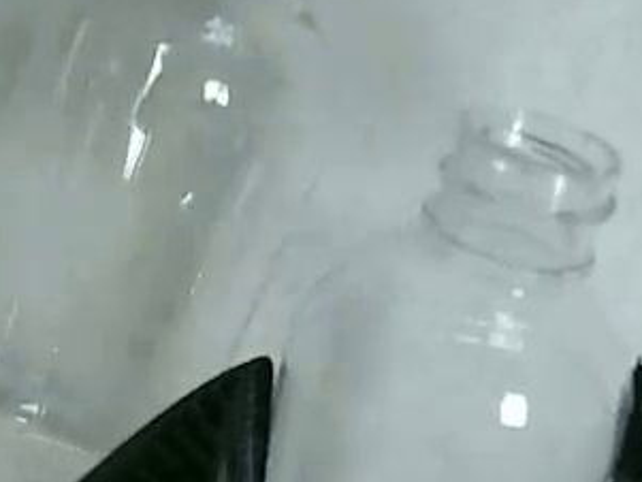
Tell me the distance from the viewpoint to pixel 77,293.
7.0 inches
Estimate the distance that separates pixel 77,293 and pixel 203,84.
1.8 inches
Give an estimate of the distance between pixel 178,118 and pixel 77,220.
1.0 inches
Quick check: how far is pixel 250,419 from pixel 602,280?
3.1 inches
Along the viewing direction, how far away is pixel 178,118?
6.6 inches
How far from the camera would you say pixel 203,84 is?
6.5 inches
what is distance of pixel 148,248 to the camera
6.9 inches
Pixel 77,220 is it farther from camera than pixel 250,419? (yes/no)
yes
